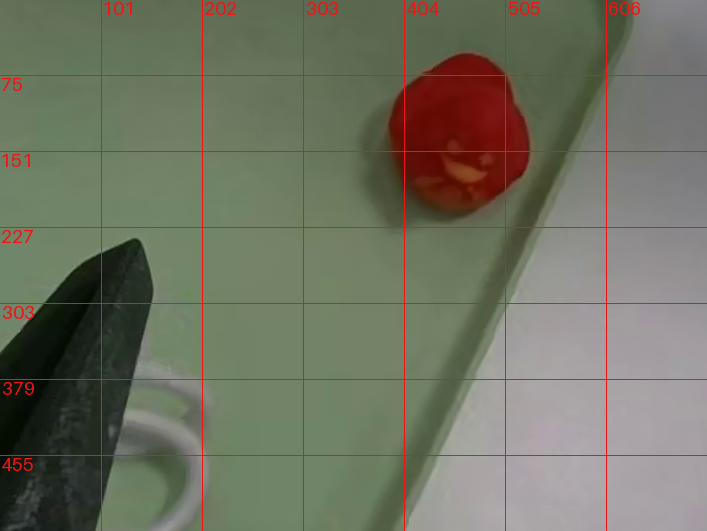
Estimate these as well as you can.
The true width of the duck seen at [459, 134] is 4cm.
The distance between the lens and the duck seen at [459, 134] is 26cm.
